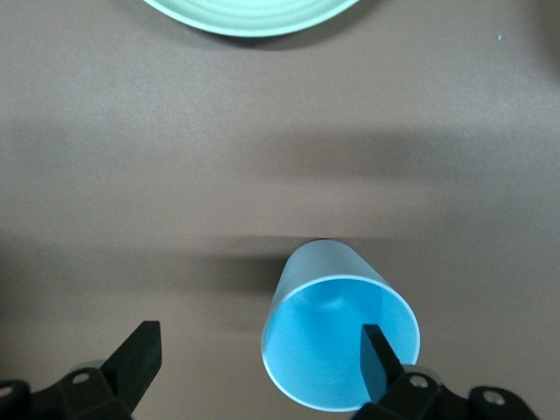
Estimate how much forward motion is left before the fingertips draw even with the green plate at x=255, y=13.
4.5 centimetres or so.
